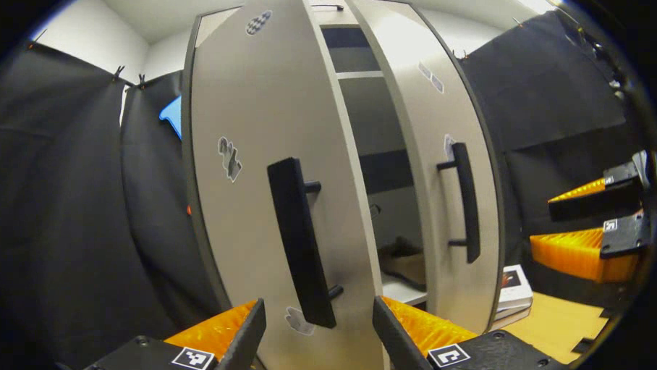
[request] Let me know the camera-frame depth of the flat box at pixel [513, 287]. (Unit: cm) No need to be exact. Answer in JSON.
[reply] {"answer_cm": 41}
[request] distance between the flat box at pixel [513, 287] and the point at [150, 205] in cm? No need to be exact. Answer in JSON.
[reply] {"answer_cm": 119}
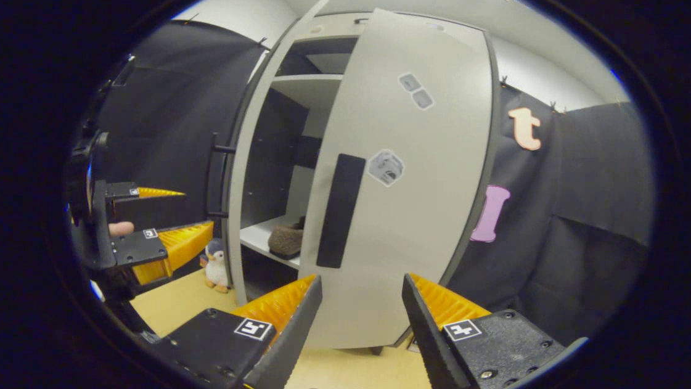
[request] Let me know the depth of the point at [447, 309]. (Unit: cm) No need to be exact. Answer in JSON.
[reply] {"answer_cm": 8}
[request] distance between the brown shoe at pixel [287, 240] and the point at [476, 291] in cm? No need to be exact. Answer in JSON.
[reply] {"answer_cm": 99}
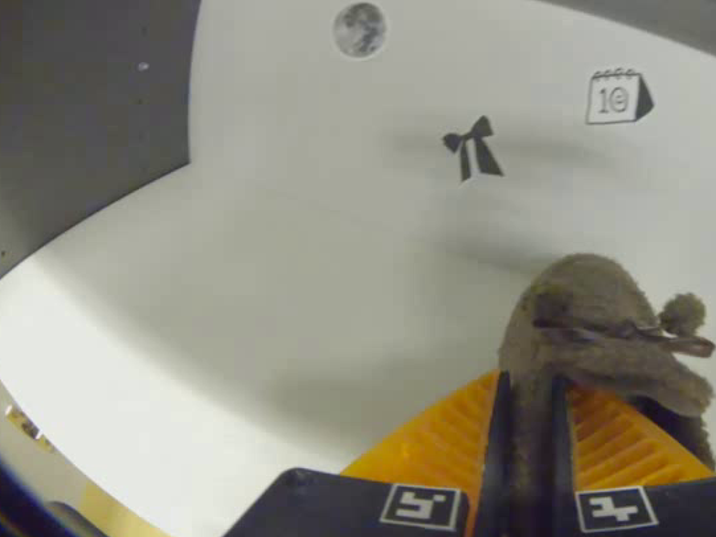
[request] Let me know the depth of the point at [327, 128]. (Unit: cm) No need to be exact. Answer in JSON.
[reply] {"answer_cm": 29}
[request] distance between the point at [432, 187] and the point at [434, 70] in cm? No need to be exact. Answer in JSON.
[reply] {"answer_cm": 9}
